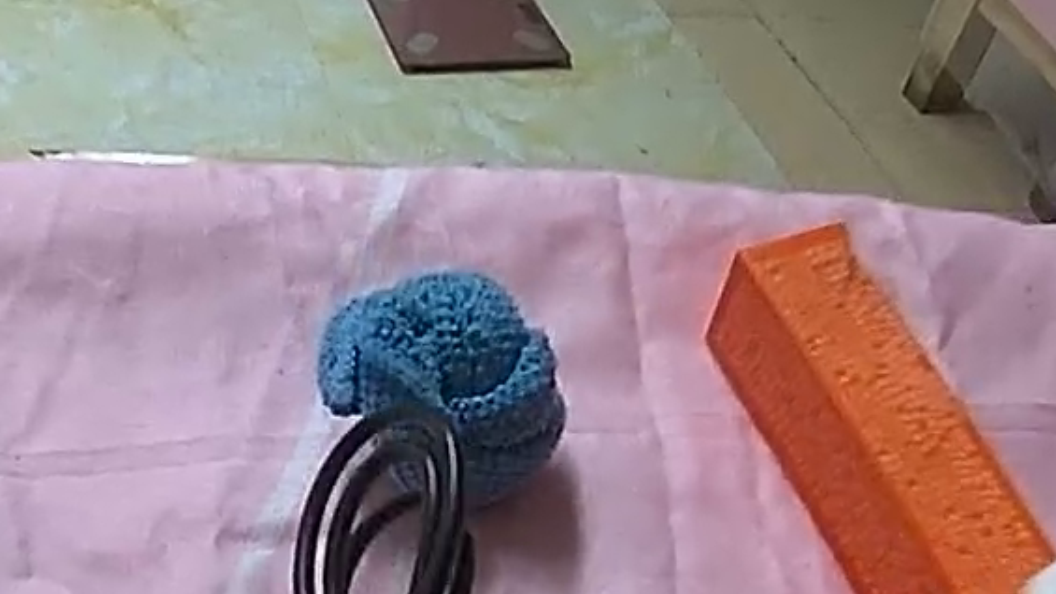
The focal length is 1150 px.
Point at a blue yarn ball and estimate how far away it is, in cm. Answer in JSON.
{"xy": [451, 346], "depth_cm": 16.2}
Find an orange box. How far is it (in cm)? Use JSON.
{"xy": [918, 505], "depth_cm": 15.8}
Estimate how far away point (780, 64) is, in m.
1.67
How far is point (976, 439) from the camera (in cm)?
16.5
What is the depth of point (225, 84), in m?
1.48
